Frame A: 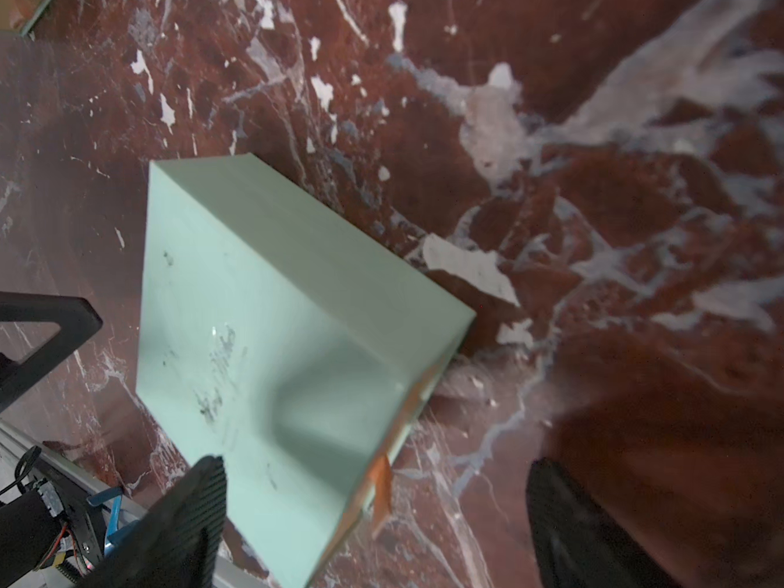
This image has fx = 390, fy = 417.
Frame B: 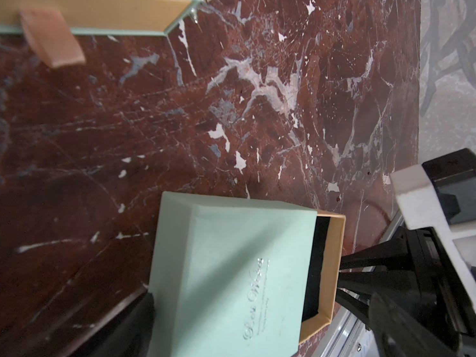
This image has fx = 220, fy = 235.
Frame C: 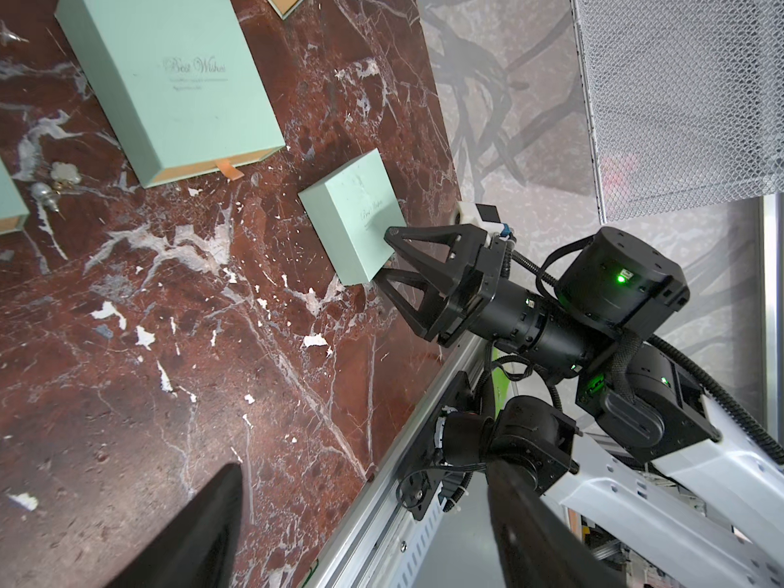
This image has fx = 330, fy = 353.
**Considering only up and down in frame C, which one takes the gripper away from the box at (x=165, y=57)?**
down

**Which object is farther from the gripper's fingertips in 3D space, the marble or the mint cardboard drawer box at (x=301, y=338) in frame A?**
the marble

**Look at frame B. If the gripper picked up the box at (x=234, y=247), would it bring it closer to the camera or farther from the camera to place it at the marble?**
farther

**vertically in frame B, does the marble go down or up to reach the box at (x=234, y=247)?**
down

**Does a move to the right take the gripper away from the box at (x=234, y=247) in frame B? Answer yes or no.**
yes

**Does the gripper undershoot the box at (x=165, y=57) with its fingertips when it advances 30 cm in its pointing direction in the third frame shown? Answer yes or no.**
no

